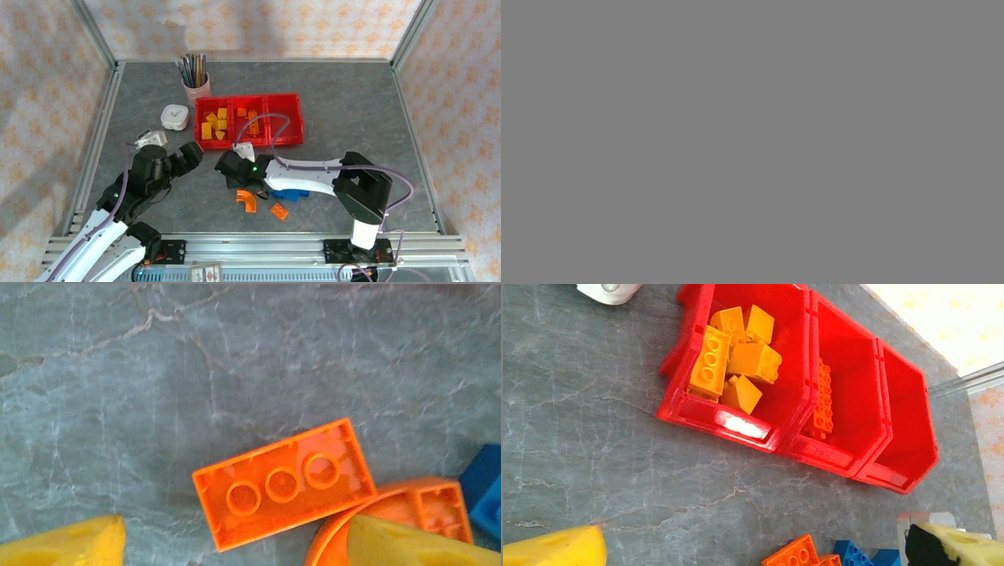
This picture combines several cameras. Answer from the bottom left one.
The left-right offset of the upside-down orange block located at 283,482 with respect to the end effector is 1.8 cm to the right.
Depth-wise, along the approach, the upside-down orange block located at 283,482 lies in front of the fingers by 3.3 cm.
